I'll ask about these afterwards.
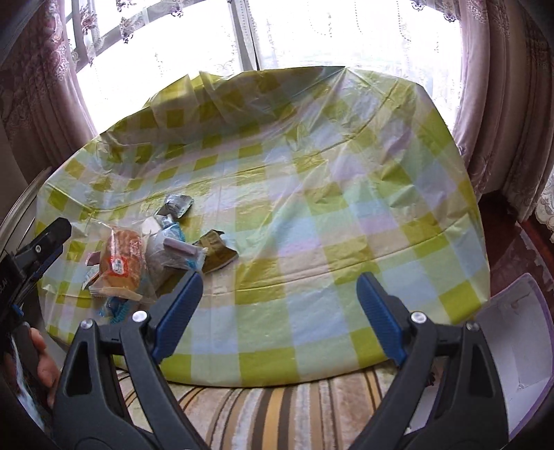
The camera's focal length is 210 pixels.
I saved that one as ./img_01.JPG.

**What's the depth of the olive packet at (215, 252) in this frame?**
25.3 cm.

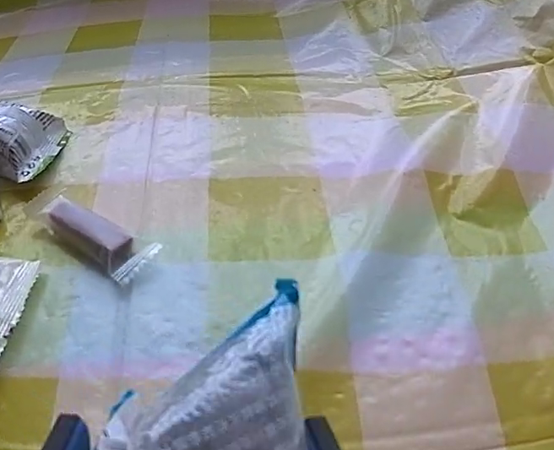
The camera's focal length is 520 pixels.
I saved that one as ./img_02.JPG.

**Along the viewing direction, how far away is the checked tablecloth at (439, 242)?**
23.6 cm from the camera.

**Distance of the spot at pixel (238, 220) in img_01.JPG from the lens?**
I'd say 31.7 cm.

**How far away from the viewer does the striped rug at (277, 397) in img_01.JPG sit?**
Somewhere near 13.6 cm.

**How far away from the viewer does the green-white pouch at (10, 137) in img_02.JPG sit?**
It's 24.4 cm away.

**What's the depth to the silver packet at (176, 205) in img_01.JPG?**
I'd say 33.7 cm.

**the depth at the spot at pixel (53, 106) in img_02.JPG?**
Roughly 30.7 cm.

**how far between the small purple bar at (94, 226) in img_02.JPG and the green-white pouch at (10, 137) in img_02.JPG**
About 8.2 cm, straight-line.

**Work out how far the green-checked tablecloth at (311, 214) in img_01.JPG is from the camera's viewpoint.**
The green-checked tablecloth at (311, 214) in img_01.JPG sits about 29.9 cm away.

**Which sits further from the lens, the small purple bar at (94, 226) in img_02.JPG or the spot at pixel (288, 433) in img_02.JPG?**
The small purple bar at (94, 226) in img_02.JPG is deeper.

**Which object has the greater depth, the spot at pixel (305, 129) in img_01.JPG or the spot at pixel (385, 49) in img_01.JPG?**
My answer is the spot at pixel (385, 49) in img_01.JPG.

